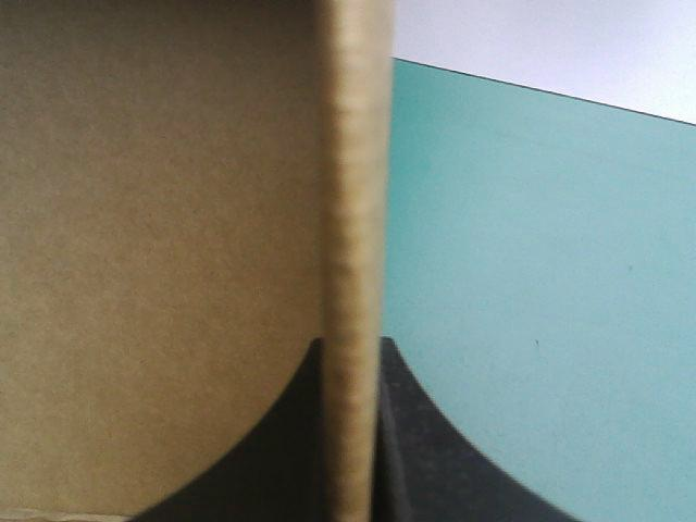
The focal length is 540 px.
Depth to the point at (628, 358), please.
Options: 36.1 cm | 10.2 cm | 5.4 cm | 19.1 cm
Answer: 36.1 cm
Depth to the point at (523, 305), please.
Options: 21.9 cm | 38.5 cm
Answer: 38.5 cm
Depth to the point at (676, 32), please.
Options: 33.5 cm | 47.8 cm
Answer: 47.8 cm
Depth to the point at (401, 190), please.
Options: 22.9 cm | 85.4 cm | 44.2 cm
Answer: 44.2 cm
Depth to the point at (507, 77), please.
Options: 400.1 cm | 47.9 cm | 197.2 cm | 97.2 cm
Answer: 47.9 cm
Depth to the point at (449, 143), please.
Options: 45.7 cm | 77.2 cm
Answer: 45.7 cm
